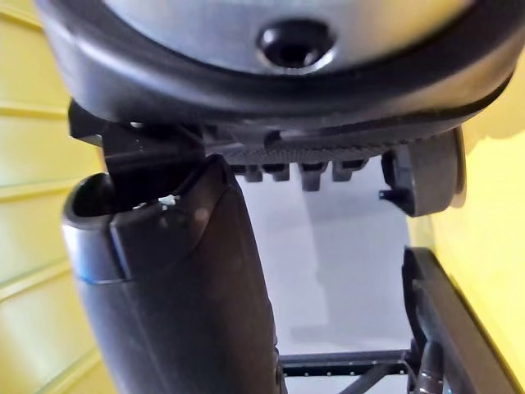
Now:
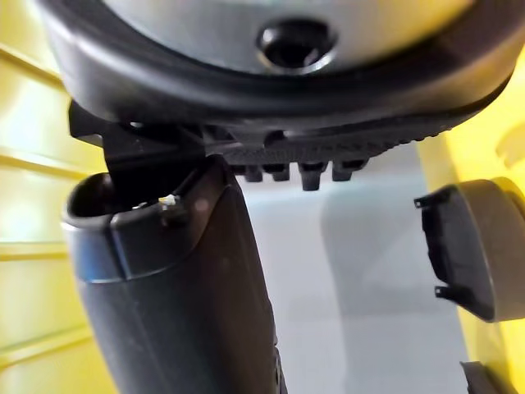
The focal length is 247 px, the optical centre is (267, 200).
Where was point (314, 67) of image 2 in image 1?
moved
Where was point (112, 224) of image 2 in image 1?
on the gripper
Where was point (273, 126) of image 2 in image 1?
on the gripper
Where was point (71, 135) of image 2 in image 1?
on the gripper
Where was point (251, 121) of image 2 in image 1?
on the gripper
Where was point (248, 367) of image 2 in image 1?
on the gripper
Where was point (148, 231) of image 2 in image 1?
on the gripper
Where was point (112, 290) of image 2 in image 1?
on the gripper
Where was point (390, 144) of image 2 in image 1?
on the gripper
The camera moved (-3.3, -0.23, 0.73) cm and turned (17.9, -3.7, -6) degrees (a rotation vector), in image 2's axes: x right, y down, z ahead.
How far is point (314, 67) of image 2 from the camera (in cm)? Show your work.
Match in image 1: it moved, so can't triangulate
Estimated depth ~ 5.6 cm
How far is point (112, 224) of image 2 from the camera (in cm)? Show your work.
Match in image 1: it moves with the camera, so can't triangulate
Estimated depth ~ 4.7 cm
